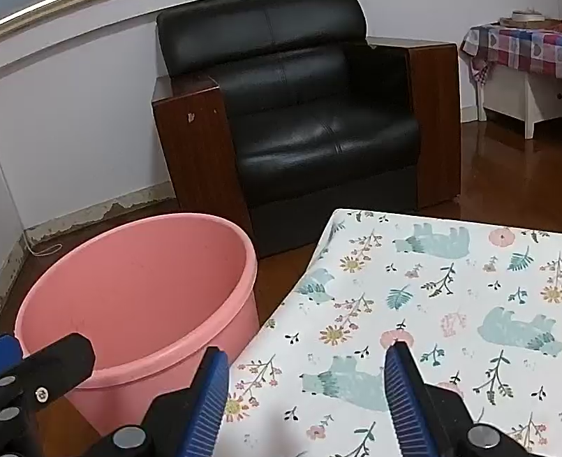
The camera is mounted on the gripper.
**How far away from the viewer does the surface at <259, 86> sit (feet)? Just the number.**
4.9

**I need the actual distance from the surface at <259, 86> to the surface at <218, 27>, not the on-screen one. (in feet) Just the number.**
1.0

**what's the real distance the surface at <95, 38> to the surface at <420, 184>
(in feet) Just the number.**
4.5

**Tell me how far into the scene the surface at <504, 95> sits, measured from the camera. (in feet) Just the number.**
6.2

